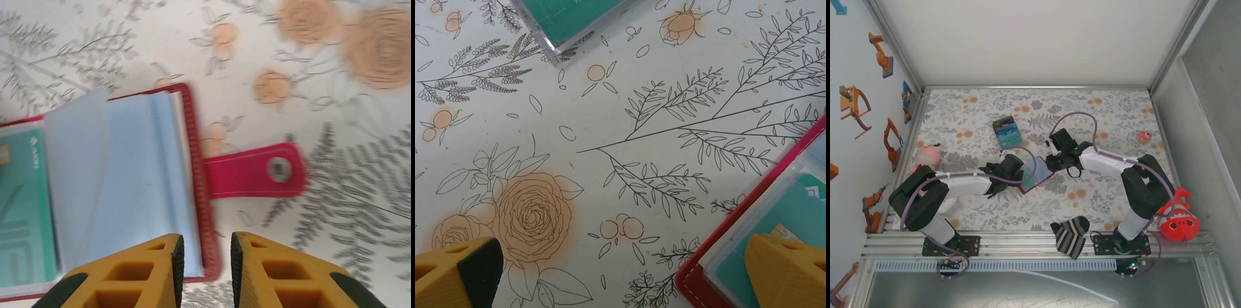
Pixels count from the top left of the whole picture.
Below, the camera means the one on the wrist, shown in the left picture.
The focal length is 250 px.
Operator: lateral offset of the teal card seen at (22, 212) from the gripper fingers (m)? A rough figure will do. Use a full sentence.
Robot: The horizontal offset in the image from the tool tip to the teal card seen at (22, 212) is 0.11 metres left.
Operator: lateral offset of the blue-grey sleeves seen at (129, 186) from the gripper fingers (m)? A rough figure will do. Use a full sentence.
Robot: The horizontal offset in the image from the tool tip to the blue-grey sleeves seen at (129, 186) is 0.04 metres left.
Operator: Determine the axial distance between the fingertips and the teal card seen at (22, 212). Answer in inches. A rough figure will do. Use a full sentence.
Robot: The forward offset of the teal card seen at (22, 212) from the gripper's fingertips along the gripper's axis is 2 inches.
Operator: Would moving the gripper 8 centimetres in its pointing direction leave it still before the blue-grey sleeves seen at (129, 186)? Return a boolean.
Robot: False
